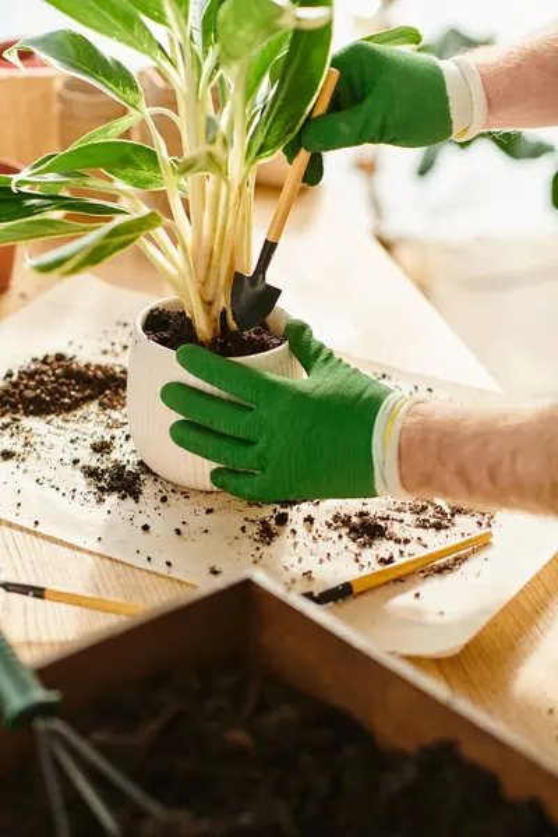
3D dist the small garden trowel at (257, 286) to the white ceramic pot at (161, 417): 5 inches.
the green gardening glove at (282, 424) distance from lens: 47 inches.
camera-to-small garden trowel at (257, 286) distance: 50 inches.
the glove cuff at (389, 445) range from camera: 46 inches.
